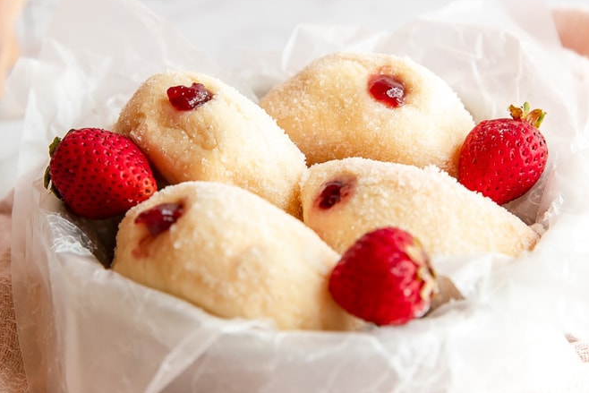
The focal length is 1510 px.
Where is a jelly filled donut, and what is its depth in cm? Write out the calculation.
Pixel: (230, 257)
Endpoints: (123, 218), (358, 322)
Size in pixels = √((358 - 123)² + (322 - 218)²) = 257 px
Real size ≈ 8.0 cm
Depth = focal length × real size / size in pixels = 1510 × 8.0 / 257 = 47.0 cm
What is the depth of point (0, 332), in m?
0.547
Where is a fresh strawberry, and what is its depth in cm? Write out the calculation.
Pixel: (98, 173)
Endpoints: (50, 160), (157, 188)
Size in pixels = √((157 - 50)² + (188 - 160)²) = 111 px
Real size ≈ 3.7 cm
Depth = focal length × real size / size in pixels = 1510 × 3.7 / 111 = 50.3 cm
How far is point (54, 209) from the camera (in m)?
0.523
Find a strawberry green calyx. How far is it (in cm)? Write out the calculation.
Pixel: (47, 170)
Endpoints: (55, 136), (57, 199)
Size in pixels = √((57 - 55)² + (199 - 136)²) = 63 px
Real size ≈ 2.2 cm
Depth = focal length × real size / size in pixels = 1510 × 2.2 / 63 = 52.7 cm
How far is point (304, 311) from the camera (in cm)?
46.6
